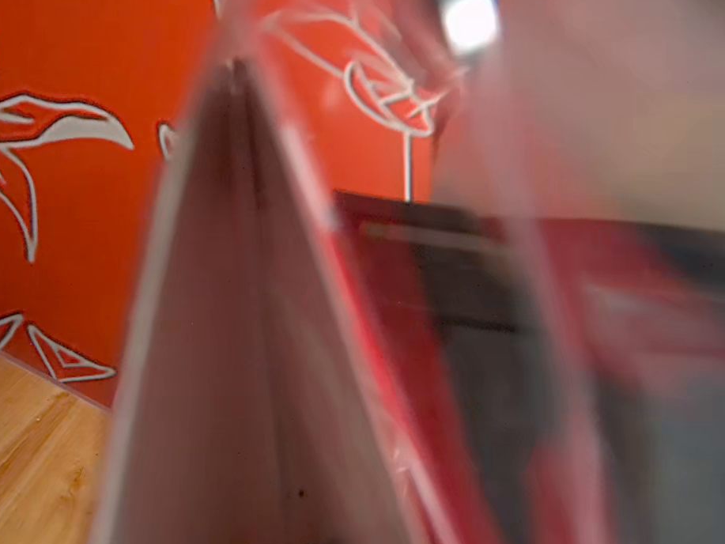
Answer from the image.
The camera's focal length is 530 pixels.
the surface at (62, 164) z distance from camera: 526 mm
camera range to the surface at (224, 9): 517 mm
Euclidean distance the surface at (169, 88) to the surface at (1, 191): 211 mm
